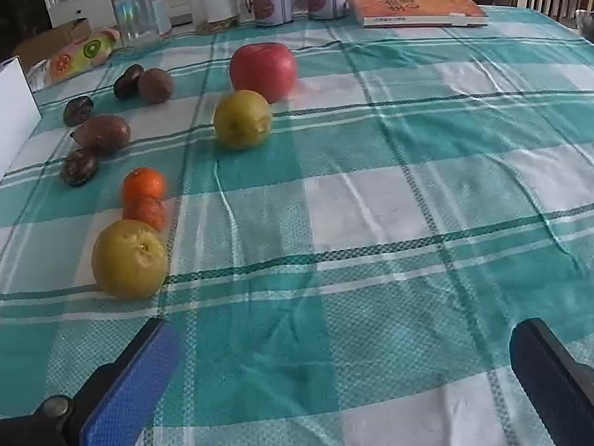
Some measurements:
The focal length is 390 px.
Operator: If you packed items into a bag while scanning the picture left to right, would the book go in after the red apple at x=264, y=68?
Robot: yes
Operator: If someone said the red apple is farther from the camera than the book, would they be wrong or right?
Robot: wrong
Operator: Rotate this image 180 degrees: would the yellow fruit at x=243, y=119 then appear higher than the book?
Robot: yes
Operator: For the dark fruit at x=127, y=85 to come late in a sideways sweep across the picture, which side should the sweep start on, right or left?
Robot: right
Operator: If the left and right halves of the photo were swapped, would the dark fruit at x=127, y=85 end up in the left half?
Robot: no
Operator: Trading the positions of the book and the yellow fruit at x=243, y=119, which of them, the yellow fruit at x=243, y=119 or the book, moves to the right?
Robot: the yellow fruit
